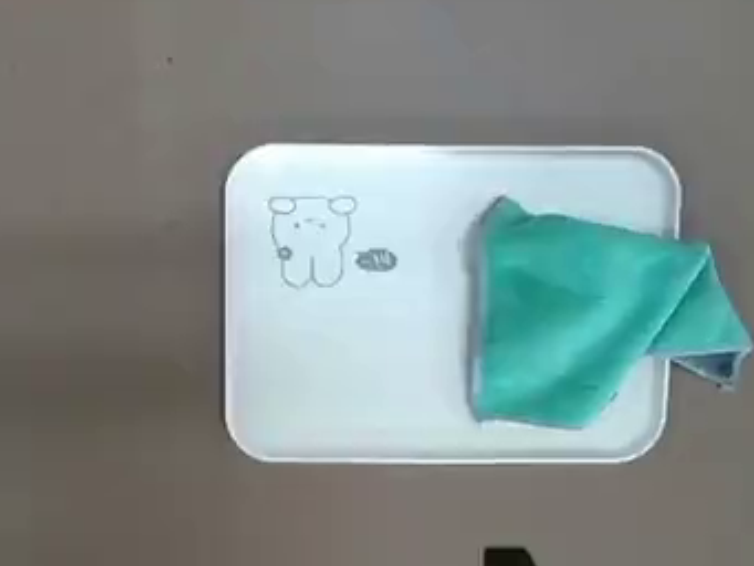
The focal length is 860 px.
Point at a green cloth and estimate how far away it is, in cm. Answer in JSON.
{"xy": [582, 315], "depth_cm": 55.5}
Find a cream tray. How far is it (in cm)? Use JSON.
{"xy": [339, 361], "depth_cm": 59.7}
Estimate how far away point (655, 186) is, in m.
0.579
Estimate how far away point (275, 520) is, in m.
0.613
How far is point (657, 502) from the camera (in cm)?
61.2
